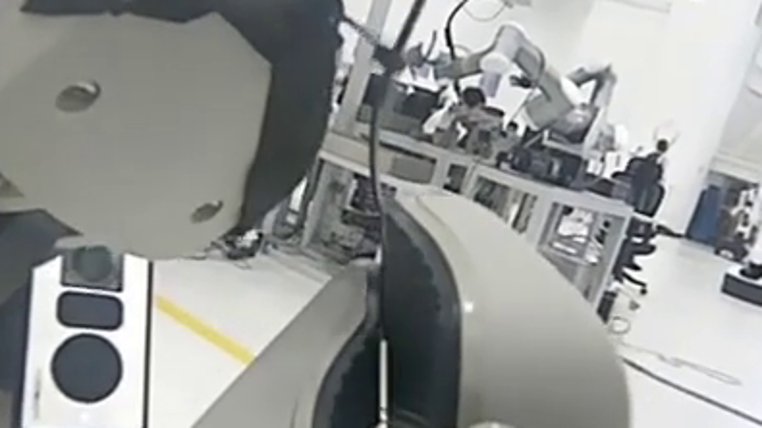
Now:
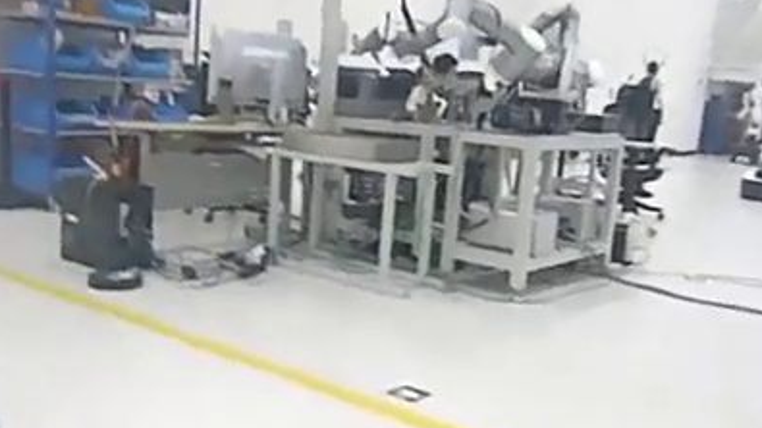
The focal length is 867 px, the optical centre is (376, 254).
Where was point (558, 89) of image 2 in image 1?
[582, 146]
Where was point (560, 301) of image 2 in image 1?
hidden
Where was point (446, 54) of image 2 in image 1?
[476, 87]
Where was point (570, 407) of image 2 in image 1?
out of view
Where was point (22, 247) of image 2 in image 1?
hidden
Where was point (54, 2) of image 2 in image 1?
out of view
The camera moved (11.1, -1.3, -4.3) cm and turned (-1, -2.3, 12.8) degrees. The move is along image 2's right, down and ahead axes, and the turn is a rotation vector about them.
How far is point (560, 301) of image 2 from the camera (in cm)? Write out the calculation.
In image 1: hidden, so can't triangulate
Depth by eye: about 410.7 cm
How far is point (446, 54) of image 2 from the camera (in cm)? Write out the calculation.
In image 1: (476, 87)
Lens distortion: small
With the camera's turn undone = (476, 87) rotated by (1, 2.3, -12.8) degrees = (470, 48)
Parallax in x = 470 - 446 = 24 px
Pixels from centre = 470 - 376 = 94 px
Depth = (focal length * move right - pixels from centre * move ahead) / parallax = (867 * 11.1 - 94 * (-4.3)) / 24 = (9623.7 - (-404.2)) / 24 = 10027.9 / 24 = 417.8 cm
